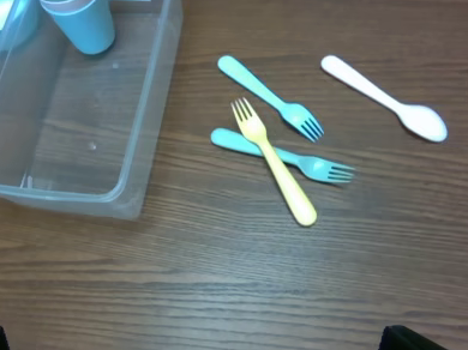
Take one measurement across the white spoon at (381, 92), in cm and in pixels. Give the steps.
Physical size ≈ 15.7 cm
Opposite edges: (326, 56), (446, 136)
Size in the image = sqrt((446 - 326)^2 + (136 - 56)^2) = 144 px
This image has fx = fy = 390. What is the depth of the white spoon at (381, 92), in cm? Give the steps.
Distance from the camera = focal length * physical size / size in the image = 390 * 15.7 / 144 = 42.5 cm
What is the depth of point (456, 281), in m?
0.36
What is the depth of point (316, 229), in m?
0.40
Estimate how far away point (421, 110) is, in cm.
41.3
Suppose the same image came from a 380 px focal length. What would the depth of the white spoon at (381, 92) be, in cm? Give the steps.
Distance from the camera = focal length * physical size / size in the image = 380 * 15.7 / 144 = 41.4 cm
